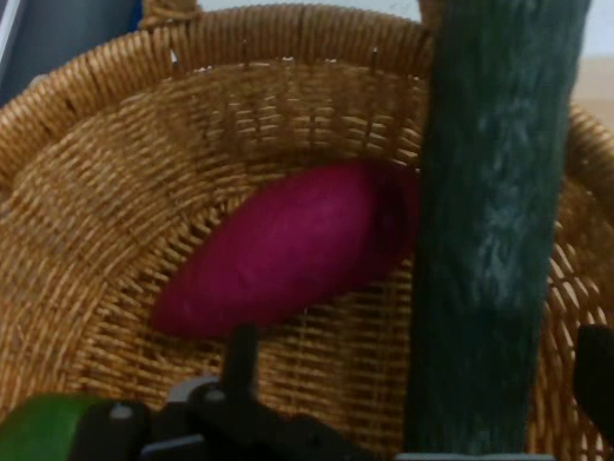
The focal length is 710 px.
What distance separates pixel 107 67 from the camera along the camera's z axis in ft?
0.803

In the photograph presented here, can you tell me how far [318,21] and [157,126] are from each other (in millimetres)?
73

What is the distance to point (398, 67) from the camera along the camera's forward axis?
24.0 cm

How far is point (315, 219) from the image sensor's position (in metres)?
0.244

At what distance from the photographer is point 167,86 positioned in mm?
258

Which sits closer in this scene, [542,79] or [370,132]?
[542,79]

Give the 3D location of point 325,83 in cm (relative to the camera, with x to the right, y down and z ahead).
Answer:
(0.7, -5.3, 25.5)

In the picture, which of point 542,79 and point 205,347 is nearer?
point 542,79

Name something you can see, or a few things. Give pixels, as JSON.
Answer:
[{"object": "long dark-green cucumber", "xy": [496, 226]}]

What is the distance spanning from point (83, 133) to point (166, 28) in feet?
0.165

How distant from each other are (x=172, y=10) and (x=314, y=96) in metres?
0.058

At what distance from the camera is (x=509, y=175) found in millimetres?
181

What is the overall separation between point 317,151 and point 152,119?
0.063 m

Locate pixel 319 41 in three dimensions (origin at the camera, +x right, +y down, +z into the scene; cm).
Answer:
(0.4, -6.5, 24.3)

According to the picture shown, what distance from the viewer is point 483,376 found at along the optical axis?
19.1 centimetres

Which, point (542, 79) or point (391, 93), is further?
point (391, 93)

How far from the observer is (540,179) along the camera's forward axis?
0.183 m

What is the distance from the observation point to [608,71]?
316mm
